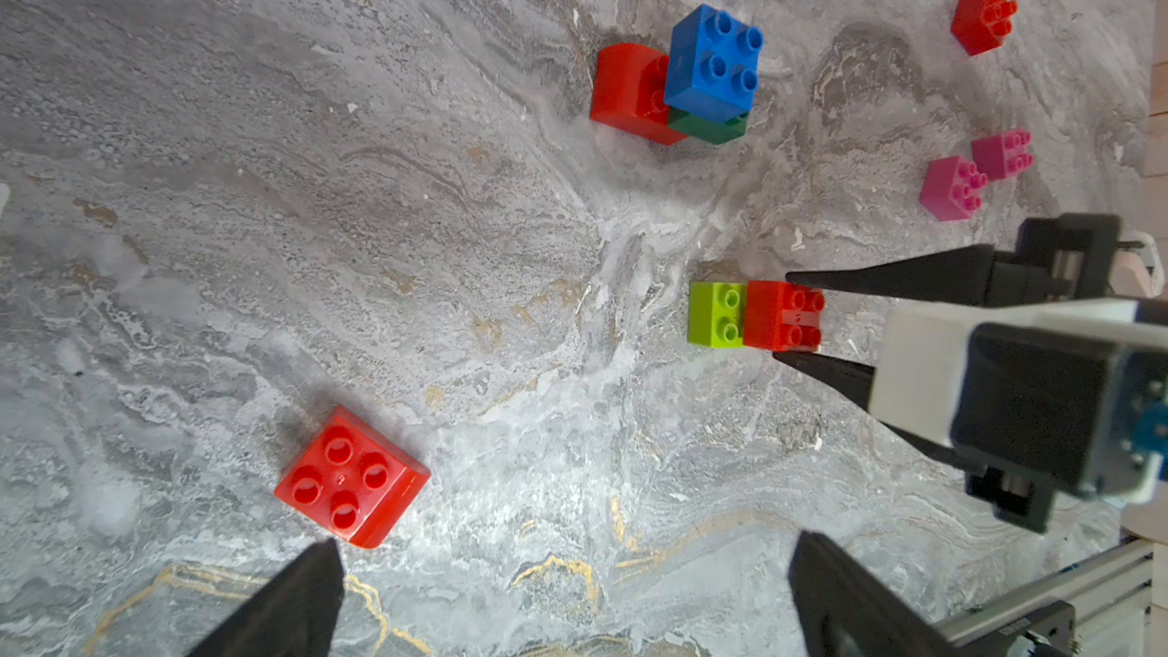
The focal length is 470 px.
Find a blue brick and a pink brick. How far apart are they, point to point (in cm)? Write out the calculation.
Blue brick: pixel (715, 46), depth ≈ 18.5 cm
Pink brick: pixel (952, 188), depth ≈ 31.6 cm
Gap across the image ≈ 20.3 cm
Depth gap = 31.6 - 18.5 = 13.1 cm
Distance = √(gap across the image² + depth gap²) = √(20.3² + 13.1²) = 24.2 cm
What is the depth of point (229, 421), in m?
0.17
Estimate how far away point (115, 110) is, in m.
0.15
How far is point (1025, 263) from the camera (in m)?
0.16
